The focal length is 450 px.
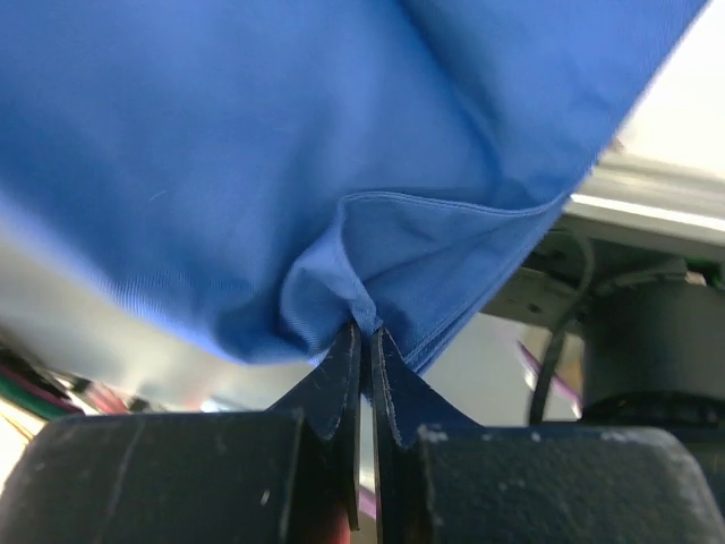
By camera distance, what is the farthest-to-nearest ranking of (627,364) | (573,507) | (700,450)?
(627,364) → (700,450) → (573,507)

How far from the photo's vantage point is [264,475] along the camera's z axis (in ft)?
0.101

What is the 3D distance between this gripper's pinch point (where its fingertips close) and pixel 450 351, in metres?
0.162

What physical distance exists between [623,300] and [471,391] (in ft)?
0.572

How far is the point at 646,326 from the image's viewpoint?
16.3cm

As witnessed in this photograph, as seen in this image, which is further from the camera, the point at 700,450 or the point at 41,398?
the point at 41,398

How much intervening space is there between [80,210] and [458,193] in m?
0.113

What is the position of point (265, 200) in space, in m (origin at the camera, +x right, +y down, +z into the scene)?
(-0.033, -0.025, 0.139)

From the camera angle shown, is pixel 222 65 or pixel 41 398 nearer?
pixel 222 65

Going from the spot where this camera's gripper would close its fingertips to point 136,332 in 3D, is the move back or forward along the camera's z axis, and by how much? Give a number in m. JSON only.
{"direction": "forward", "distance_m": 0.326}

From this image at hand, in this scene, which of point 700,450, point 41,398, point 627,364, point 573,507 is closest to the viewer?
point 573,507

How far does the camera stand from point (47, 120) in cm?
12.2

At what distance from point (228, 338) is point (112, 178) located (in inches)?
2.32

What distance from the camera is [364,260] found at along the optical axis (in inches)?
5.52

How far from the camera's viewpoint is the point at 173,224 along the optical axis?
13.7 centimetres

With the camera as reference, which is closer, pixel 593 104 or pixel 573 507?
pixel 573 507

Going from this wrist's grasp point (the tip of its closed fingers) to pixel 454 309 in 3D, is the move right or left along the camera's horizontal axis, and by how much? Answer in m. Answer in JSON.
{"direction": "right", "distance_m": 0.028}

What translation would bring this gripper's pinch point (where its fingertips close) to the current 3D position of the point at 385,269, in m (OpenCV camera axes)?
(0.006, -0.021, -0.008)

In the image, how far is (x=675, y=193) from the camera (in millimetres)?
168

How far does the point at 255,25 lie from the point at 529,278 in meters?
0.162

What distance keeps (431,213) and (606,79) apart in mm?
62

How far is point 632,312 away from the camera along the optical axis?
0.169 metres

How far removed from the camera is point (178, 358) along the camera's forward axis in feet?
1.607

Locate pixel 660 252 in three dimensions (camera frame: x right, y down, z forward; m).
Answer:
(0.117, -0.011, 0.179)

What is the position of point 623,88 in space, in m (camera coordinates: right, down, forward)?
(0.071, -0.054, 0.125)

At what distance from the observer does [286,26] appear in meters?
0.127

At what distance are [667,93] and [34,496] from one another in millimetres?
181
